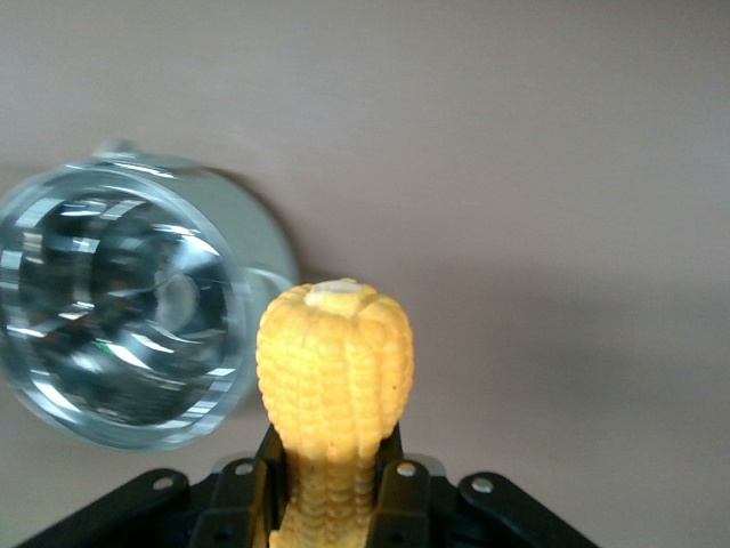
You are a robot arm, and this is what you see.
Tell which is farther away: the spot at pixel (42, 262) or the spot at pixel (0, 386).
the spot at pixel (0, 386)
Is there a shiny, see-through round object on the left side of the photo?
Yes, there is a shiny, see-through round object on the left.
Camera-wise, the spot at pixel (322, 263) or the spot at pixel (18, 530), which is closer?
the spot at pixel (322, 263)
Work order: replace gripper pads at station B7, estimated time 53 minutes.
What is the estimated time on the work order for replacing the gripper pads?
53 minutes
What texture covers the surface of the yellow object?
Bumpy rows of kernels
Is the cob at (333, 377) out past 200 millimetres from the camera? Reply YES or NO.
NO
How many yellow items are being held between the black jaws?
There is one yellow item between the jaws.
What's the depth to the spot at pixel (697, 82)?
378 millimetres
